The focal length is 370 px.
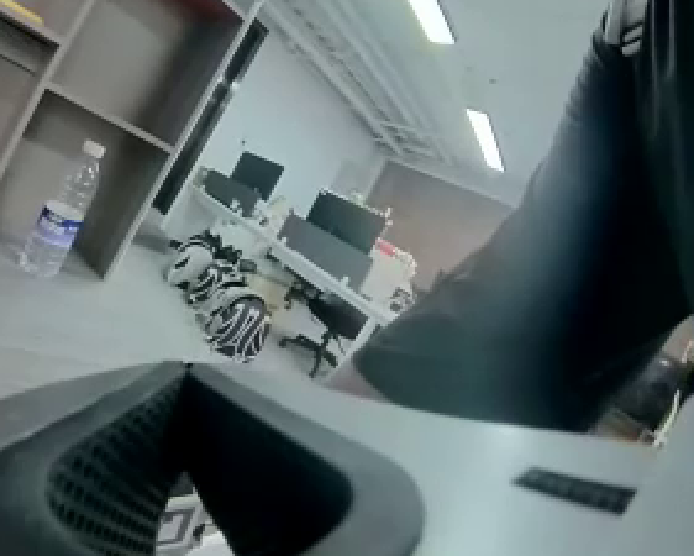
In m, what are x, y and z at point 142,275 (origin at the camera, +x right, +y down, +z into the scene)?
(-1.437, 0.027, 2.406)

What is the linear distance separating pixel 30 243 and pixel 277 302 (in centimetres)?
282.9

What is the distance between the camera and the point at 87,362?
0.362m

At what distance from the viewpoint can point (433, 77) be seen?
3.517 metres

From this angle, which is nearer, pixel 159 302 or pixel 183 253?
pixel 159 302

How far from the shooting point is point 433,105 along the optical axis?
13.364 ft

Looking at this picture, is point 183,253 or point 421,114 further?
point 421,114

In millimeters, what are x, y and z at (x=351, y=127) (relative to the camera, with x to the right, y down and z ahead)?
(150, -1908, 4718)

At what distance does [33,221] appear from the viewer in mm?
496

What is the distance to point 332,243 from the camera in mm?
2713

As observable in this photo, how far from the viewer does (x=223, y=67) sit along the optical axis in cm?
54.6

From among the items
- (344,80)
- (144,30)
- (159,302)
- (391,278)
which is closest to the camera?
(144,30)

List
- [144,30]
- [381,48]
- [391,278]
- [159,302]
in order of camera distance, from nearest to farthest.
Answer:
1. [144,30]
2. [159,302]
3. [391,278]
4. [381,48]

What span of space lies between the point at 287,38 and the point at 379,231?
241.4 cm

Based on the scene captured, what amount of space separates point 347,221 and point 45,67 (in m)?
2.452

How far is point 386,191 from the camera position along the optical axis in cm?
520.5

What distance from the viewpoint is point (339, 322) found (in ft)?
9.699

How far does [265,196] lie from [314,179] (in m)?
1.495

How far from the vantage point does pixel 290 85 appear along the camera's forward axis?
12.294 feet

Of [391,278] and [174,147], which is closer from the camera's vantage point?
[174,147]

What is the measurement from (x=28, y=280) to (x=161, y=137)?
13.43 inches

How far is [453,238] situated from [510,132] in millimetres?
1408

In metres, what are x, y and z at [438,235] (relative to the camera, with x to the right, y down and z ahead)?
(1.137, -0.494, 4.906)
